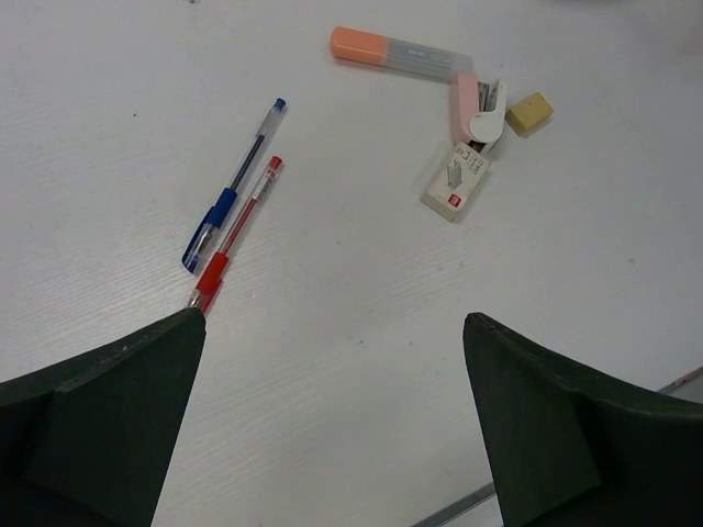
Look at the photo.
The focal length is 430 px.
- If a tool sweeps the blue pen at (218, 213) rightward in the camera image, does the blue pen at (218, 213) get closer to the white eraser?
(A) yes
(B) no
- (A) yes
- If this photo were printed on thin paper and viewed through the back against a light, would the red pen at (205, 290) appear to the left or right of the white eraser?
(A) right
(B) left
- (A) right
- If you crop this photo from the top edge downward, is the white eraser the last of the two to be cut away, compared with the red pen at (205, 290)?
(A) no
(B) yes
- (A) no
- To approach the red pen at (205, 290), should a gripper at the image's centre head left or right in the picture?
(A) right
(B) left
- (B) left
